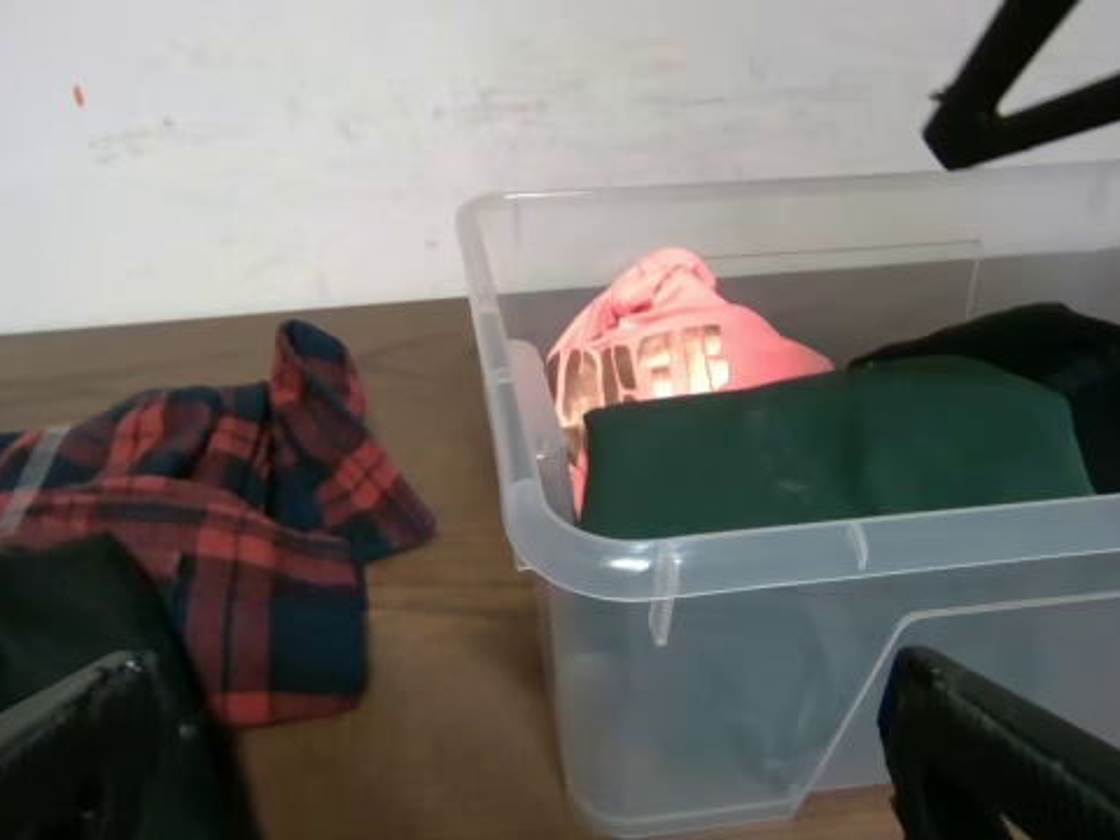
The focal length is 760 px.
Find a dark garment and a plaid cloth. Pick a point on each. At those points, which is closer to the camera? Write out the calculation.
Dark garment: at (911, 435), depth ≈ 27.4 cm
Plaid cloth: at (236, 479), depth ≈ 33.5 cm
Depths: 27.4 < 33.5
Answer: dark garment
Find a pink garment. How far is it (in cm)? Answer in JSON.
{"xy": [656, 341], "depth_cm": 36.9}
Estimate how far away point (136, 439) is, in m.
0.35
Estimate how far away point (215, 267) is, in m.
0.59
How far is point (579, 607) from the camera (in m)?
0.18
